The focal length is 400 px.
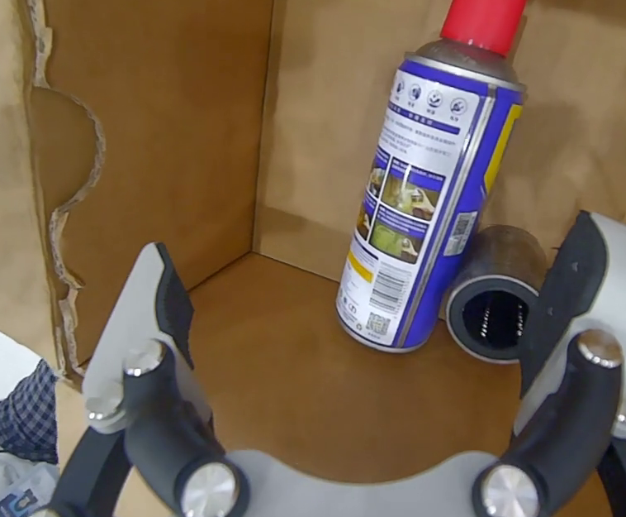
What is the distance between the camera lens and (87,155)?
173 millimetres

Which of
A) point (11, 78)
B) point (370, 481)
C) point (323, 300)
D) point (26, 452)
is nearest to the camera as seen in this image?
point (11, 78)

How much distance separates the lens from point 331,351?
23.9 cm

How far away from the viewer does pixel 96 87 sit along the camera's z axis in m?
0.16

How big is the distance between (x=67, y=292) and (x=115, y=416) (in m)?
0.13

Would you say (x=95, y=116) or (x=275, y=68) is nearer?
(x=95, y=116)

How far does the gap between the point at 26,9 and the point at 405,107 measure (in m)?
0.14

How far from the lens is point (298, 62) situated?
245 mm

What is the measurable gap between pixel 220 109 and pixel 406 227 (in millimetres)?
129

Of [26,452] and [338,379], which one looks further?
[26,452]

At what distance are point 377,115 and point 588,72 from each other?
121 mm

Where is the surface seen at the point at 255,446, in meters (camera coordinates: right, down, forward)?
(-0.026, 0.083, 0.186)

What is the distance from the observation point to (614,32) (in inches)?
6.35

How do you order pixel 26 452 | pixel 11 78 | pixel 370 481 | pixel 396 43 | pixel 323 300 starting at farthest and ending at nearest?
pixel 26 452, pixel 323 300, pixel 396 43, pixel 370 481, pixel 11 78

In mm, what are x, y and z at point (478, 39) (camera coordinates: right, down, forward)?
(71, -97, 157)

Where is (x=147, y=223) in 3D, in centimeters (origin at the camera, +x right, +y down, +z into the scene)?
(-8.6, -1.8, 21.4)

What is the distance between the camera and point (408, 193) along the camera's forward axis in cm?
18.4

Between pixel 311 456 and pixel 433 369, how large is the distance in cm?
8.7

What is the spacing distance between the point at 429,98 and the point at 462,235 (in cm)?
7.1

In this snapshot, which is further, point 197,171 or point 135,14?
point 197,171

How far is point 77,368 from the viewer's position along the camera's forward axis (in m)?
0.21

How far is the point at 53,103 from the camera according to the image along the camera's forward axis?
0.15 m

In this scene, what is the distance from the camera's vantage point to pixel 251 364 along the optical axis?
0.741ft
